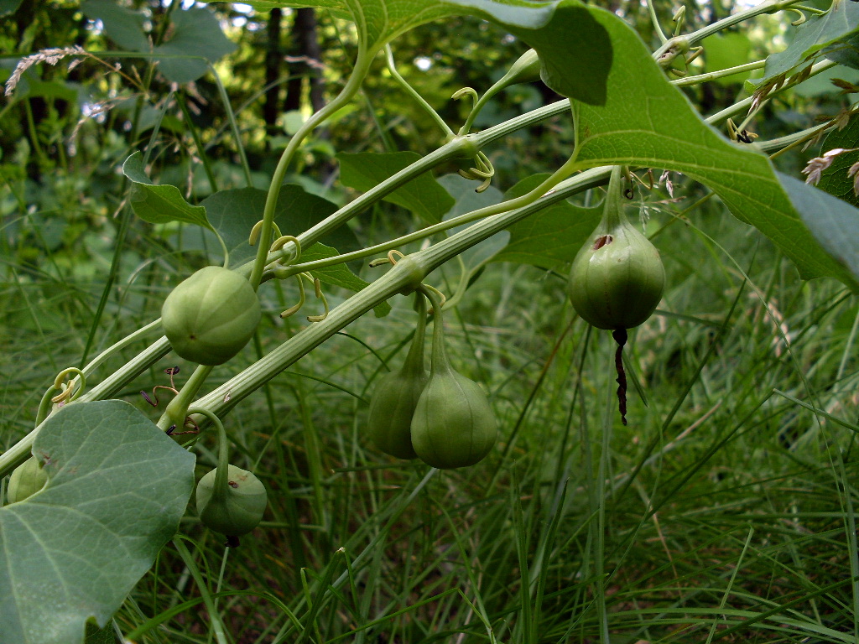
Input: How wide does the hand have to open to take the green round fruit near (451,412) (inches)? Digits only.
Output: 0.9
Input: Which one is closer to the lens, the large green leaf near (404,194) or the green round fruit near (451,412), in this image?
Output: green round fruit
Input: The thin green stem near (444,225) — real length (inches)? Digits only.
Output: 3.0
Input: Quick question, how long is the dried dark tendril near (620,371) (inches)? Digits only.
Output: 1.0
